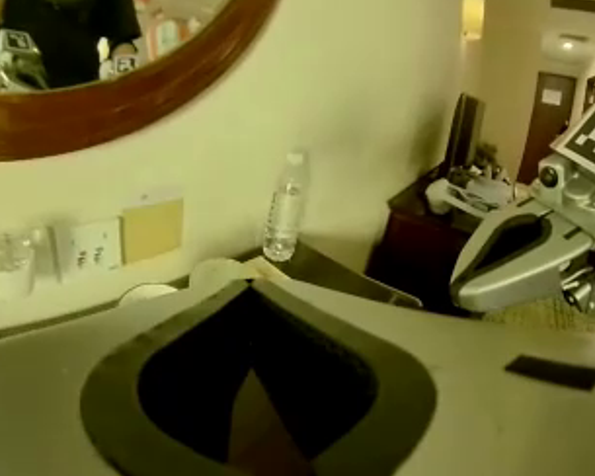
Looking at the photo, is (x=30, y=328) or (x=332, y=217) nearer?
(x=30, y=328)

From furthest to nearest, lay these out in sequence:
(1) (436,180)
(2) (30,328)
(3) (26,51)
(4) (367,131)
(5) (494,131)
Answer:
(5) (494,131)
(1) (436,180)
(4) (367,131)
(2) (30,328)
(3) (26,51)

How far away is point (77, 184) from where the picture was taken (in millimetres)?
301

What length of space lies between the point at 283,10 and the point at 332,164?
0.429 m

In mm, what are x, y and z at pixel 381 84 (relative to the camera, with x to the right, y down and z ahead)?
(285, -465, 844)

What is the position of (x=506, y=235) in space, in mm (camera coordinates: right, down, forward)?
(174, 8, 237)

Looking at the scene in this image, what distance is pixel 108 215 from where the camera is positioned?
1.166 ft

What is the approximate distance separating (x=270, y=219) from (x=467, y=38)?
2368 mm

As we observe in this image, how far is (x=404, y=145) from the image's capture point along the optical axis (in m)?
1.248

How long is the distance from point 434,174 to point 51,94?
1.909 metres

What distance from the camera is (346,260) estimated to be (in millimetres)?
1176

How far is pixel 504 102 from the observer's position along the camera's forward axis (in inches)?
128.07

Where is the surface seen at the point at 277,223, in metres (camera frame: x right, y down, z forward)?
(-0.037, -0.027, 0.582)

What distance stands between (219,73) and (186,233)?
0.883 feet

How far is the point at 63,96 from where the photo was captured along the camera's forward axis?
22.3cm

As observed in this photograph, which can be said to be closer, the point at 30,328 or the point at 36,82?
the point at 36,82

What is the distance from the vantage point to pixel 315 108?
0.607 metres

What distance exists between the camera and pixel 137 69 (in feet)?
0.891

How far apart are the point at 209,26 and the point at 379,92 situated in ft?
2.253

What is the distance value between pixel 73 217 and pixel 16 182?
86 mm

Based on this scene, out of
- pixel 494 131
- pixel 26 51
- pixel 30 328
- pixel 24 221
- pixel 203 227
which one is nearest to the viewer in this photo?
pixel 26 51

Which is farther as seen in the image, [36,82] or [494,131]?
[494,131]

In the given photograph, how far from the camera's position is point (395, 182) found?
1307 millimetres
